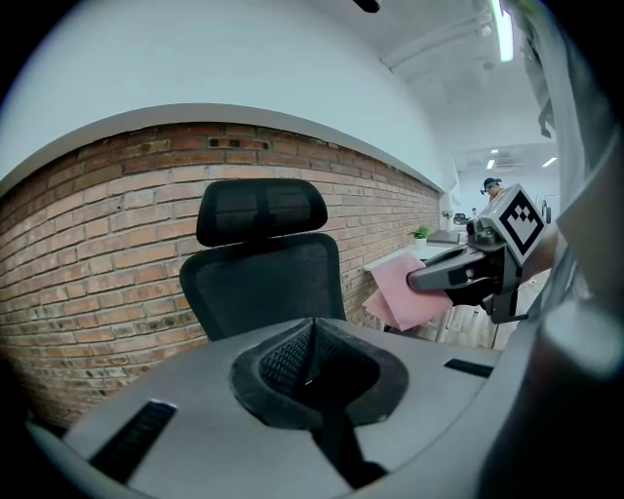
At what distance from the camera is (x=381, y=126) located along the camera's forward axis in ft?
2.471

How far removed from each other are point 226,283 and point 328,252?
36.9cm

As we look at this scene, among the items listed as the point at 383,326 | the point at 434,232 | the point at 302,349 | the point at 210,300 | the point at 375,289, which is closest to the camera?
the point at 302,349

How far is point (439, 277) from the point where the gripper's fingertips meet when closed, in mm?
158

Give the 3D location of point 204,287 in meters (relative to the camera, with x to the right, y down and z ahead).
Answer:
(-0.305, 0.112, 0.354)

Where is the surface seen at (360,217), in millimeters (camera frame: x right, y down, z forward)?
(290, -181, 867)

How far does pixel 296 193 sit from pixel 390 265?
1.100ft

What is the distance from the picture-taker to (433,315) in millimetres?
165

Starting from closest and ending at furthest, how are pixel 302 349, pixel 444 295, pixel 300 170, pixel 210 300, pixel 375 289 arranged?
pixel 302 349, pixel 444 295, pixel 210 300, pixel 300 170, pixel 375 289

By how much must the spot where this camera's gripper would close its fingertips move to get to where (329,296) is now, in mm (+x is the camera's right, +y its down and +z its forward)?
(53, 132, 424)

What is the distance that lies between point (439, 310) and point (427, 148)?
2307 mm

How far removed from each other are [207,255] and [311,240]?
1.181 ft

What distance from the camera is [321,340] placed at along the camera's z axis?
0.311 feet

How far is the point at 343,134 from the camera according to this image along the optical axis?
58.3cm

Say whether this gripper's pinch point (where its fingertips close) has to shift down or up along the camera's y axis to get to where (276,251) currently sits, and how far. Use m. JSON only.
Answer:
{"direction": "up", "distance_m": 0.038}

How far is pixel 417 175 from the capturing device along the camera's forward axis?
126.4cm

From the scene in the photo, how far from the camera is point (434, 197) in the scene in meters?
2.040

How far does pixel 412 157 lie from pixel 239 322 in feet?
5.492

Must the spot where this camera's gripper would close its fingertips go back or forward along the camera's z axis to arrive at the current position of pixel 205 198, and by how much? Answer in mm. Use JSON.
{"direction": "forward", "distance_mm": 182}

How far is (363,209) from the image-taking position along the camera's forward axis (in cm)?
88.1

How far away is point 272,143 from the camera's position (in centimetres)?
53.3

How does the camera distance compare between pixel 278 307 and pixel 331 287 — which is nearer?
pixel 278 307

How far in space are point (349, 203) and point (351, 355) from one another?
2.703 feet

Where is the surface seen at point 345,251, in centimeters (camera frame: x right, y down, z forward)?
(18.4, 2.5, 81.1)

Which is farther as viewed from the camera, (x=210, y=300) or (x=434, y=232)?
(x=434, y=232)

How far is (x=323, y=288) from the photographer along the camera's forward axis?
53.0 cm
